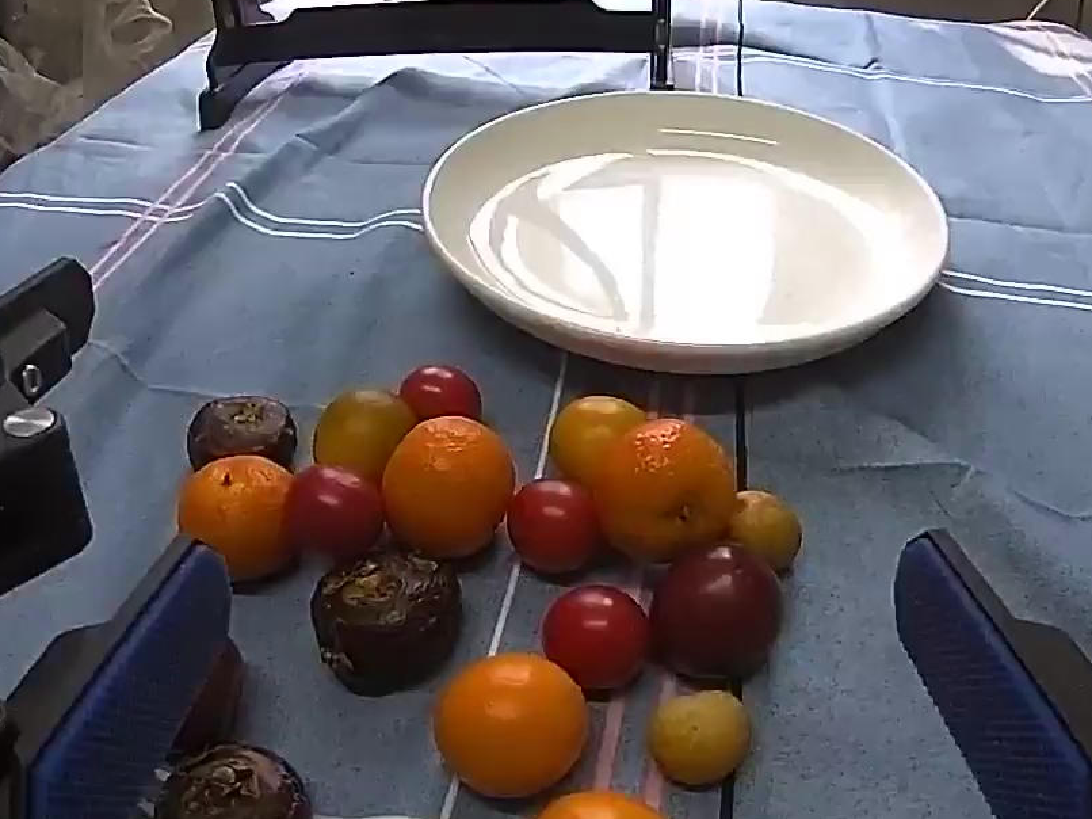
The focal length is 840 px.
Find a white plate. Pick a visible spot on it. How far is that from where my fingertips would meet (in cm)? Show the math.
Where the fingertips would meet: at (572, 537), depth ≈ 12.9 cm
White plate: at (645, 231), depth ≈ 42.1 cm
Ahead = object depth - fingertip depth = 42.1 - 12.9 = 29.2 cm
Right of the fingertips ≈ 3.9 cm
Down from the fingertips ≈ -7.5 cm
Distance = √(ahead² + right² + down²) = √(29.2² + 3.9² + (-7.5)²) = 30.4 cm
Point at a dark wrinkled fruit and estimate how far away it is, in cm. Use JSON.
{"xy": [382, 610], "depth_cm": 21.8}
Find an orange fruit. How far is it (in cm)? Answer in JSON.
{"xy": [510, 720], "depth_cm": 18.4}
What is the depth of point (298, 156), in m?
0.505
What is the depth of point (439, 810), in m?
0.186
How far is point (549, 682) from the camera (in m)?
0.193
